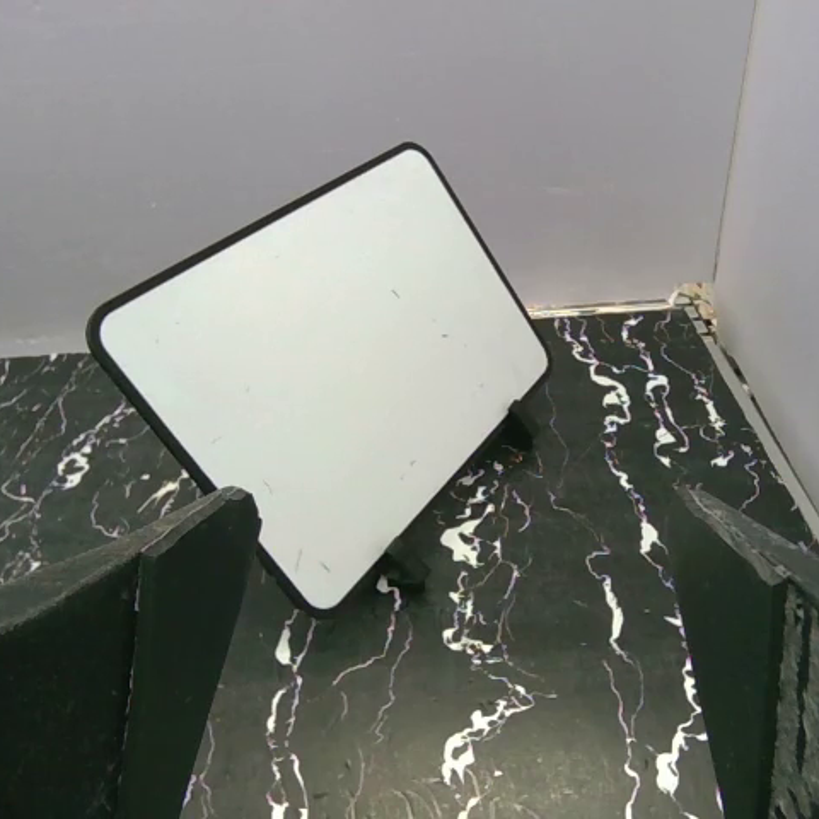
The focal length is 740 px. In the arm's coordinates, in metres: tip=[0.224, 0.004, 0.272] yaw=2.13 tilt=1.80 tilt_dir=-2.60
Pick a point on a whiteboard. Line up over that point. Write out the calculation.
Whiteboard: at (326, 357)
Going straight down, the gripper lands: below the picture
Offset right in the picture ≈ -0.098 m
Offset up in the picture ≈ 0.281 m
Picture right, in the arm's axes = (cos(yaw), sin(yaw)) = (cos(2.13), sin(2.13)) = (-0.531, 0.848)
Picture up, in the arm's axes = (-sin(yaw), cos(yaw)) = (-0.848, -0.531)
Move = offset right × picture right + offset up × picture up = -0.098 × (-0.531, 0.848) + 0.281 × (-0.848, -0.531) = (-0.186, -0.232) m
New position = tip + move = (0.224, 0.004) + (-0.186, -0.232) = (0.038, -0.228) m
Distance to move = √((-0.186)² + (-0.232)²) = 0.297 m
Lined up to begin with (within 0.02 m)? 0.297 ≥ 0.02, so no
